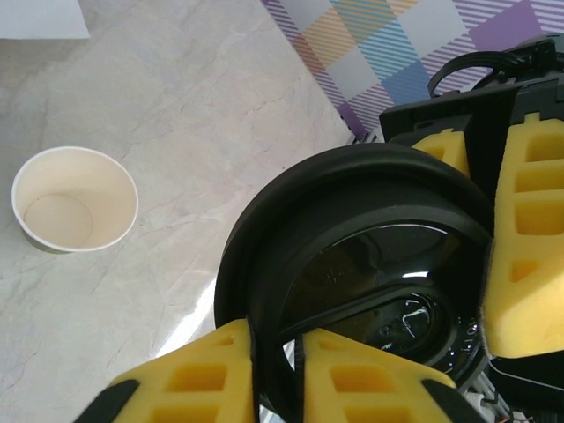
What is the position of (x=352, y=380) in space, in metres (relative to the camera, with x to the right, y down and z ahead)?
(0.016, 0.034, 0.071)

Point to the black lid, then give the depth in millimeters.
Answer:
[352, 264], 85 millimeters

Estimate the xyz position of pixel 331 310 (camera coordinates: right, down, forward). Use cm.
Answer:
(1.3, 2.4, 8.5)

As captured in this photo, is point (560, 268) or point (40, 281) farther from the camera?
point (40, 281)

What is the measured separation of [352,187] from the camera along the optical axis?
3.31 inches

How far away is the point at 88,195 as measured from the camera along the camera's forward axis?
1.160 feet

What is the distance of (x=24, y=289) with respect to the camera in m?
0.32

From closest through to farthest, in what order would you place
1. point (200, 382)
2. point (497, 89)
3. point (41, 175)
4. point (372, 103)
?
1. point (200, 382)
2. point (497, 89)
3. point (41, 175)
4. point (372, 103)

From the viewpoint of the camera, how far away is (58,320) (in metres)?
0.34

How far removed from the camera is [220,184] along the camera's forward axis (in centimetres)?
49.3

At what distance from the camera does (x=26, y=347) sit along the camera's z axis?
0.32 meters

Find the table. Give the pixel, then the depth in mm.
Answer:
(176,106), 474 mm

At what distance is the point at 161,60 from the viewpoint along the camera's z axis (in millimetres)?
475

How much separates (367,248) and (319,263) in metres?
0.01

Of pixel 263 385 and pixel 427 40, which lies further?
pixel 427 40

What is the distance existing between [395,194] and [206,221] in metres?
0.41

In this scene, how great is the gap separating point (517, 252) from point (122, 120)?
0.44 meters

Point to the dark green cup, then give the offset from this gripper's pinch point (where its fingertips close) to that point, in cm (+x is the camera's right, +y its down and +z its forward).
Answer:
(75, 211), offset (-21.4, -3.6, 27.1)

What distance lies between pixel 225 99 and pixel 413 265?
0.50 metres

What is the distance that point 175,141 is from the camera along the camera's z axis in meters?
0.46
